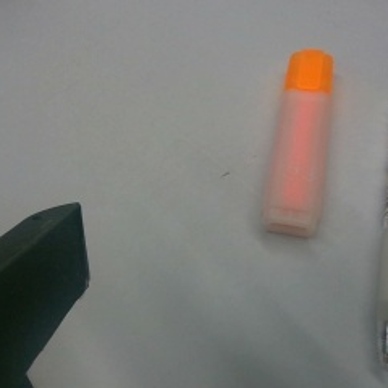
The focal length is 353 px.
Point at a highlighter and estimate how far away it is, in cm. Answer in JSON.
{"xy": [298, 154], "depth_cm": 16.4}
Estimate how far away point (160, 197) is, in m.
0.17
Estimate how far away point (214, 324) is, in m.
0.14
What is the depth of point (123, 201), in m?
0.17
